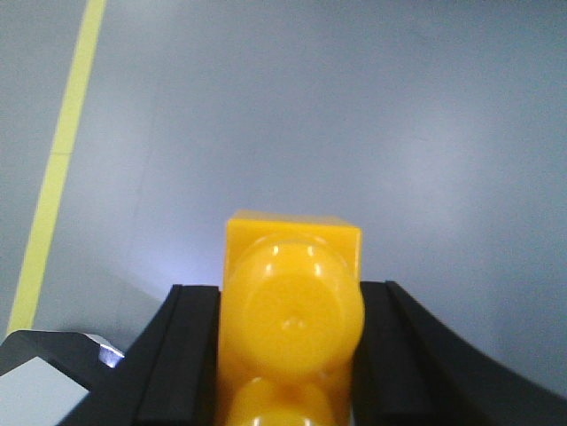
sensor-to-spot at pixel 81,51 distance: 1.30 meters
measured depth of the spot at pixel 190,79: 1.30 meters
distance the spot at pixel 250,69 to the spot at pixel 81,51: 0.49 meters
